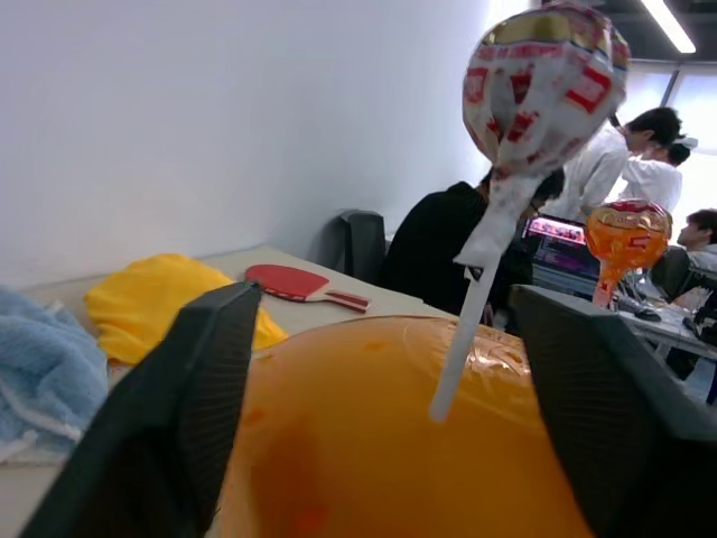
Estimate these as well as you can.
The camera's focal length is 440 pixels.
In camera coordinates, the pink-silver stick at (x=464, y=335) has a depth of 10.9 cm.
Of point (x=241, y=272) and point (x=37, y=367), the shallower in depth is point (x=37, y=367).
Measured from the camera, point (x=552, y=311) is 8.7 cm away.
